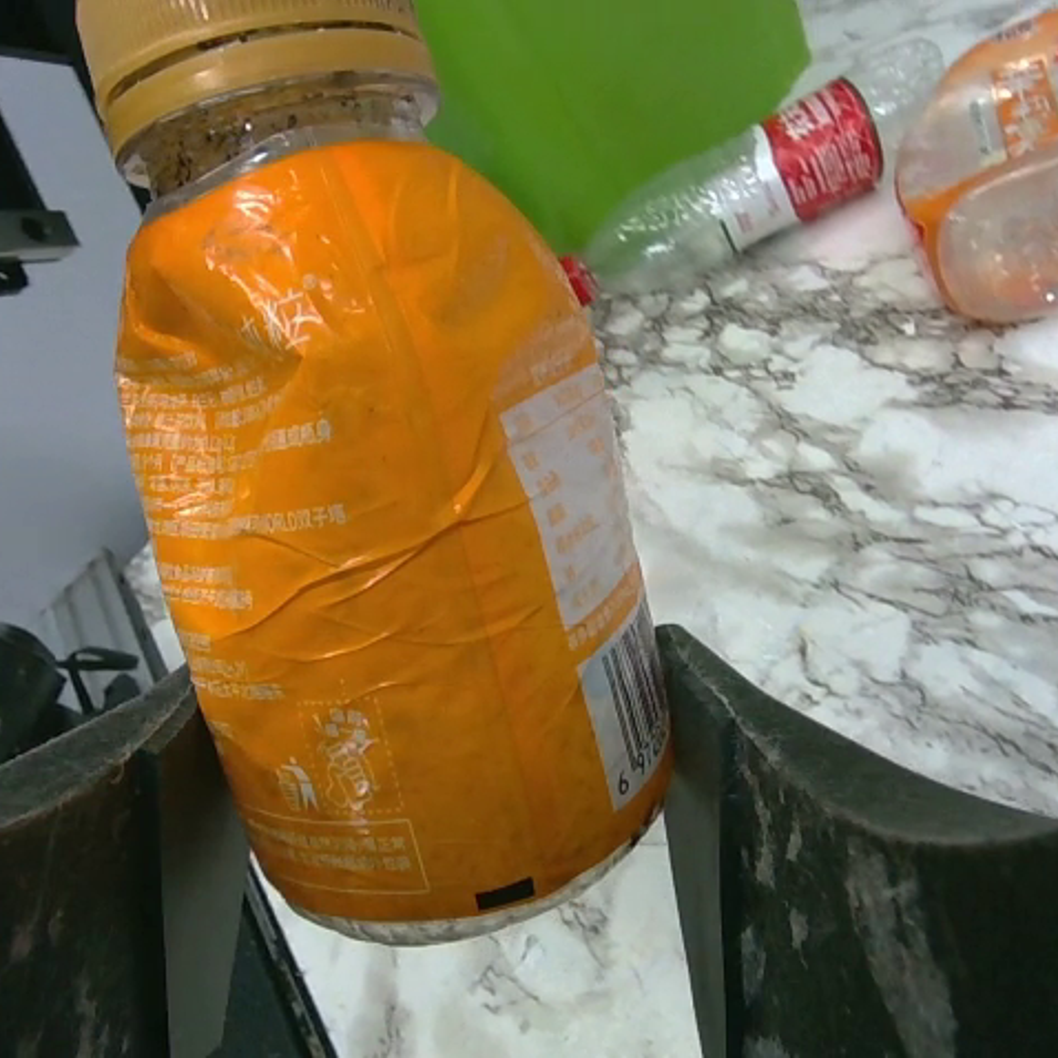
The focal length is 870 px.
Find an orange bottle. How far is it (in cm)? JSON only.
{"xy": [368, 417], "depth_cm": 8.8}
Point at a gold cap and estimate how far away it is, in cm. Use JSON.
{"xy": [160, 52], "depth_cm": 8.9}
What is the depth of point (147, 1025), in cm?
8.8
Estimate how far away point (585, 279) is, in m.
0.510
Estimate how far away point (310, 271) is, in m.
0.088
